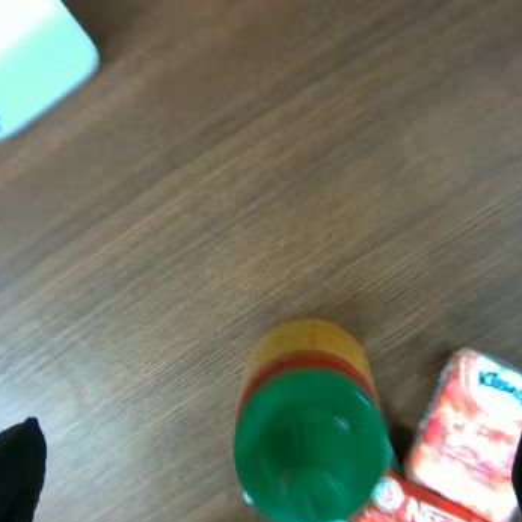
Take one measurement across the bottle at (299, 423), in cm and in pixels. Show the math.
Real span ≈ 3.9 cm
Endpoints: (235, 438), (377, 407)
Span in the image = √((377 − 235)² + (438 − 407)²) = 145 px
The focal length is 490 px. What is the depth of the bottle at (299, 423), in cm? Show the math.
Depth = focal length × real span ÷ span in the image = 490 × 3.9 ÷ 145 = 13.2 cm
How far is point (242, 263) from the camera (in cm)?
28.4
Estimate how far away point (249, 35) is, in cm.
29.3
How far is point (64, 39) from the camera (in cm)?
25.8
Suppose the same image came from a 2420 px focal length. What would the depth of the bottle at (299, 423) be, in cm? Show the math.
Depth = focal length × real span ÷ span in the image = 2420 × 3.9 ÷ 145 = 65.1 cm
